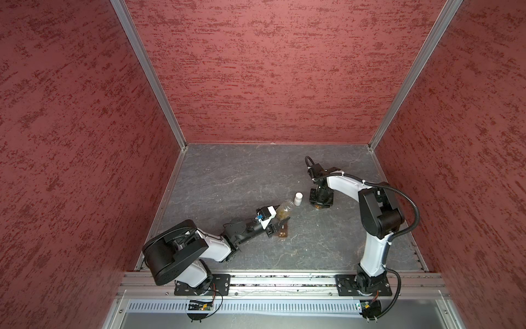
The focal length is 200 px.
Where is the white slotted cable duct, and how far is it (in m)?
(352, 306), 0.723 m
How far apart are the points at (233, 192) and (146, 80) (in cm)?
66.4
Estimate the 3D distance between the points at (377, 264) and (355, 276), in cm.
20.5
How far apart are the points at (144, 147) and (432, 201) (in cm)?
125.7
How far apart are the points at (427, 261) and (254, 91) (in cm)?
109.2
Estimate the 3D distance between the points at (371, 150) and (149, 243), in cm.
124.9
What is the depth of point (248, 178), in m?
1.09
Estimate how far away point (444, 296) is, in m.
0.74
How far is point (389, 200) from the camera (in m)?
0.54
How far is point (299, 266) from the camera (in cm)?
80.7
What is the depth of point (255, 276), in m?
0.79
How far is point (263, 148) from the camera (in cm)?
122.4
